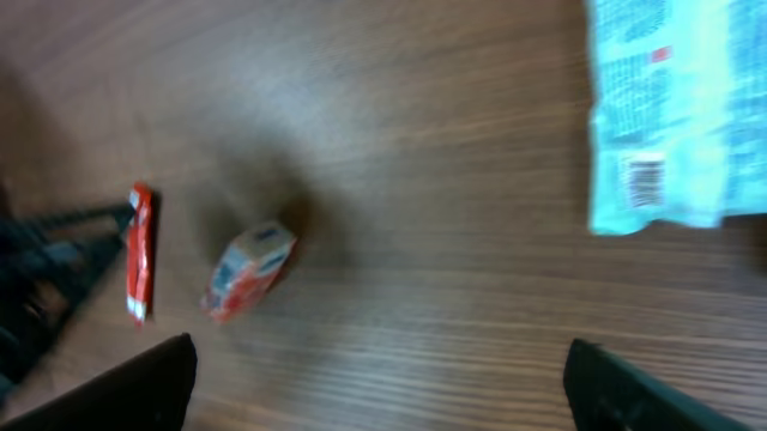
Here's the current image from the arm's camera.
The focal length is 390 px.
Does reaching the red packet seen at (x=142, y=198) mean moving the hand left or right? Tell me briefly. Confirmed: left.
